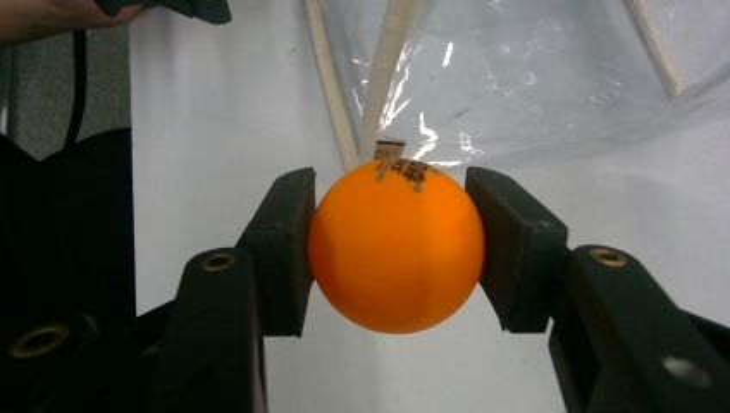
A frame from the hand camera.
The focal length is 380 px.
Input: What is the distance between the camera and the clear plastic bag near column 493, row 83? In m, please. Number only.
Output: 0.278
